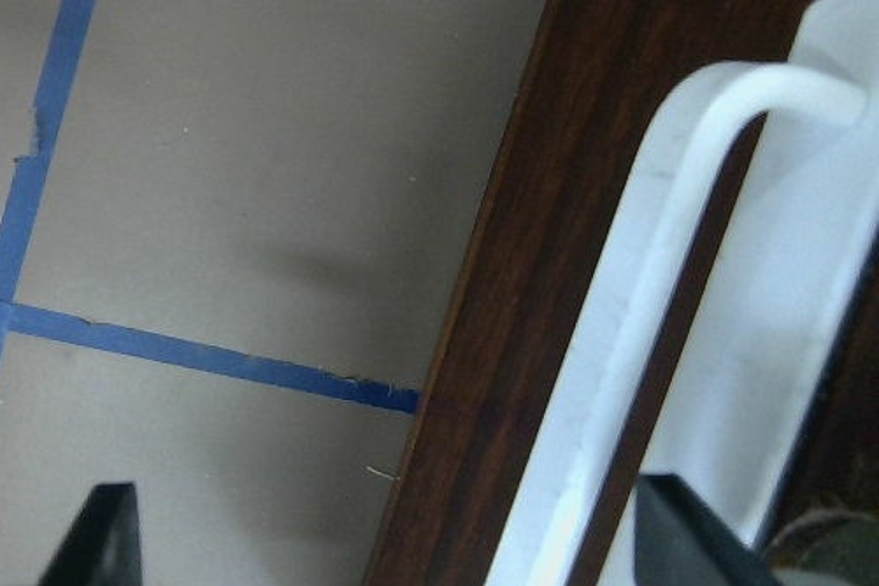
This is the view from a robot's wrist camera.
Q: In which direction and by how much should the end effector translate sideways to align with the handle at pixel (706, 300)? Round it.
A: Estimate: 6 centimeters right.
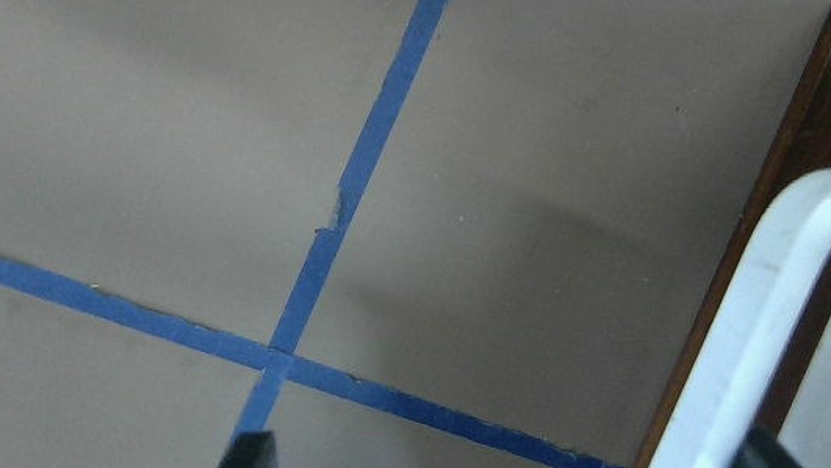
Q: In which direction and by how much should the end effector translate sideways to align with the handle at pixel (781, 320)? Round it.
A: Estimate: 6 centimeters right.
